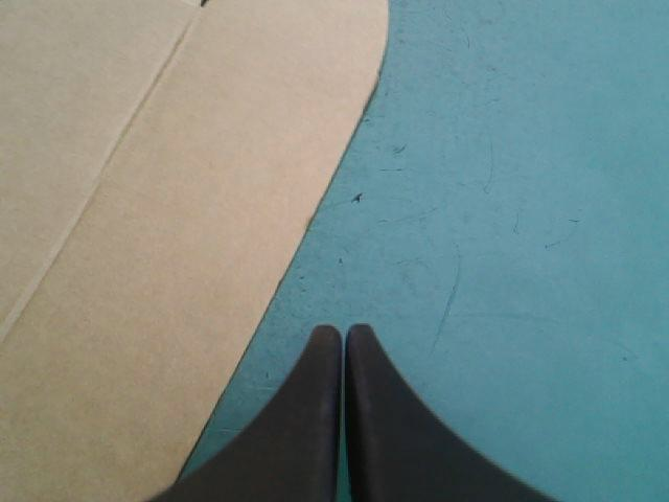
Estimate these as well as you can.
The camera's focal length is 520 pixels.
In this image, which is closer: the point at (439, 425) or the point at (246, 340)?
The point at (439, 425).
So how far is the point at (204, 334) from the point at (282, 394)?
128 millimetres.
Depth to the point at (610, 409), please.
217 millimetres.
